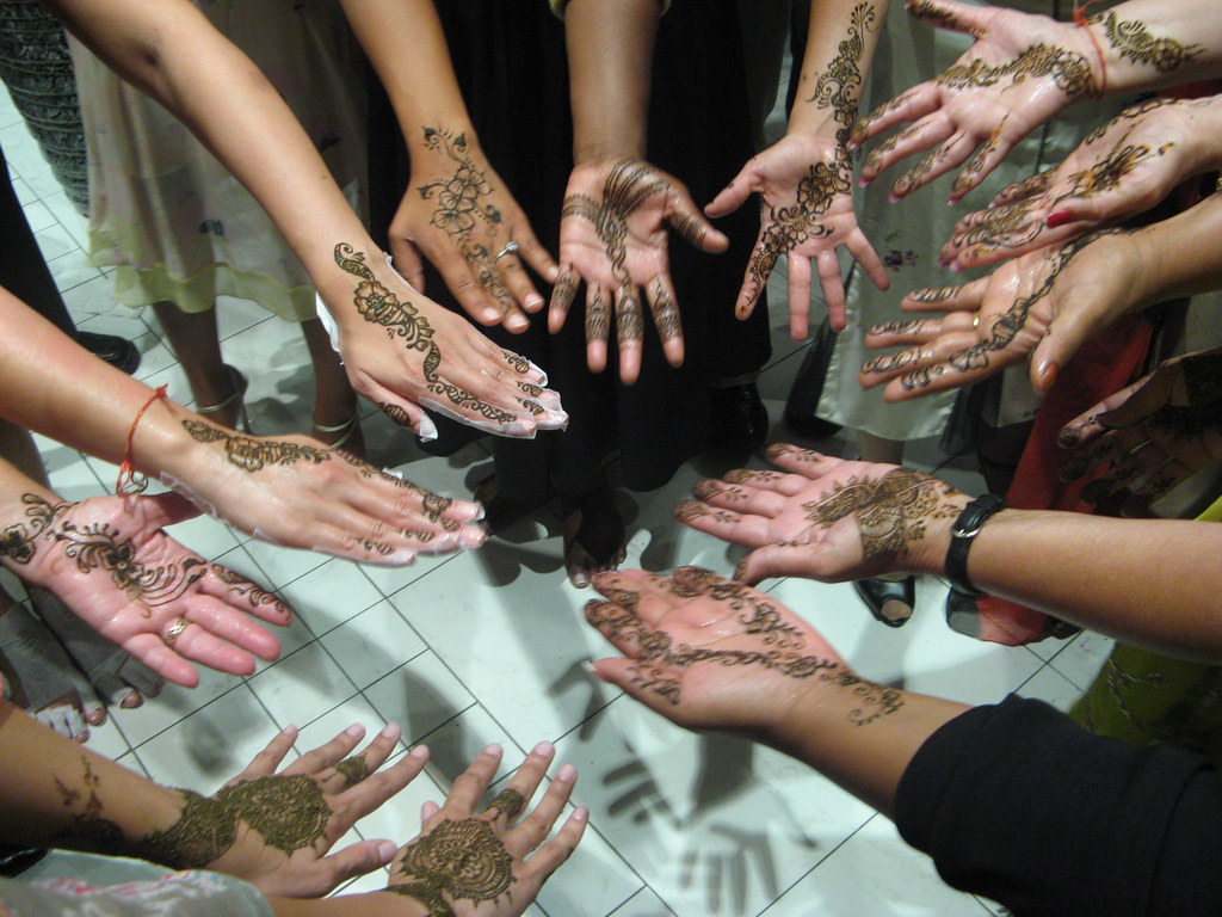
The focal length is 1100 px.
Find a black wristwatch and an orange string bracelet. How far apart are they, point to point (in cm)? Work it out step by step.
Black wristwatch: pixel (966, 540), depth ≈ 59.2 cm
Orange string bracelet: pixel (125, 467), depth ≈ 63.6 cm
Offset in the image plane ≈ 47.4 cm
Depth offset = 63.6 − 59.2 = 4.4 cm
Total distance = √(offset in the image plane² + depth offset²) = √(47.4² + 4.4²) = 47.6 cm
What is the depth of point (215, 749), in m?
0.815
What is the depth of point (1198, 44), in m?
0.632
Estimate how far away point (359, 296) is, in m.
0.681
